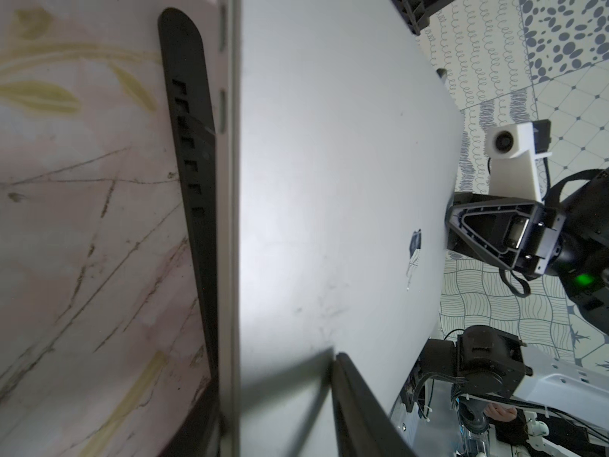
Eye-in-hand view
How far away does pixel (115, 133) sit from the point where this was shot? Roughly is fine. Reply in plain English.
Seen from the camera, pixel (115, 133) lies at a depth of 0.12 m.
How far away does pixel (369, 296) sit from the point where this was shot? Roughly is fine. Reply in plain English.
Seen from the camera, pixel (369, 296) lies at a depth of 0.11 m.
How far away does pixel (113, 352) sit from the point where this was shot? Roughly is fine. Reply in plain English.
Seen from the camera, pixel (113, 352) lies at a depth of 0.12 m.
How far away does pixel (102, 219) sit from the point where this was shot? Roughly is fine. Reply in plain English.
Seen from the camera, pixel (102, 219) lies at a depth of 0.12 m.
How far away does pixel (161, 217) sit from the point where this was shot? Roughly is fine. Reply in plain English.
Seen from the camera, pixel (161, 217) lies at a depth of 0.14 m.
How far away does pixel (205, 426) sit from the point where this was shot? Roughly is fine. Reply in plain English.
Seen from the camera, pixel (205, 426) lies at a depth of 0.06 m.
